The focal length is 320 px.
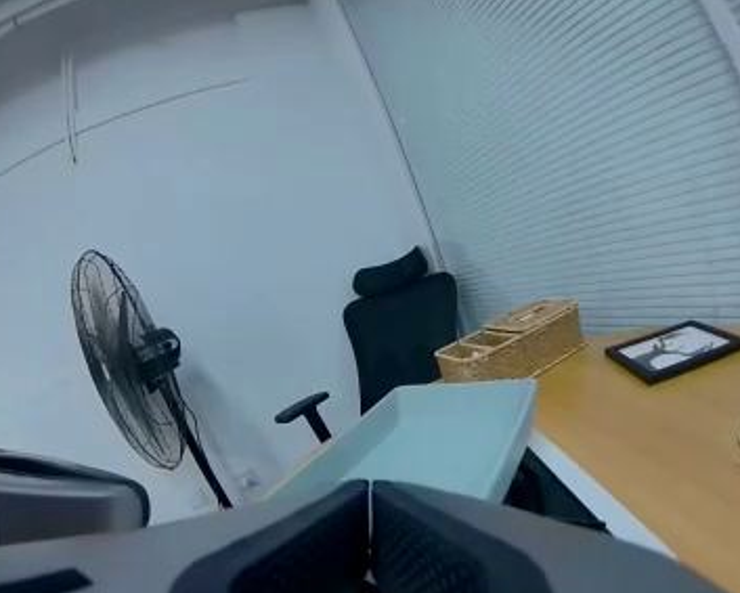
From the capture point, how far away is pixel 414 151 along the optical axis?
1.17 meters

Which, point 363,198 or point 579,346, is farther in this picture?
point 363,198

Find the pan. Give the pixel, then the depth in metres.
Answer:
(443, 424), 0.294 metres

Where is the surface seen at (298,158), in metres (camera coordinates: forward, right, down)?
(1.333, -0.316, -0.615)

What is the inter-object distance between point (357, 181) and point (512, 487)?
1383 millimetres

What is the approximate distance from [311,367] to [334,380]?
119 mm

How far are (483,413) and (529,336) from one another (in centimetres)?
30.3

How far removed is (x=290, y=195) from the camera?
1.32 m

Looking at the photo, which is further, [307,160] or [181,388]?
[307,160]

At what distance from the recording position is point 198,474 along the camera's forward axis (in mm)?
1149

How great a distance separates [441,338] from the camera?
1.13m

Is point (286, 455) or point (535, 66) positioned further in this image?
point (286, 455)

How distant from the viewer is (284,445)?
50.82 inches

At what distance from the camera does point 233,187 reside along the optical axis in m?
1.25

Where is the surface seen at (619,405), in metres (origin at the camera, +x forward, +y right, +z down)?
(0.350, 0.343, 0.146)

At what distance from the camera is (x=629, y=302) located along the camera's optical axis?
584 mm

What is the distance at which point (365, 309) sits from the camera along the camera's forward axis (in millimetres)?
1319

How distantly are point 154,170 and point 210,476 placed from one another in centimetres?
124.5
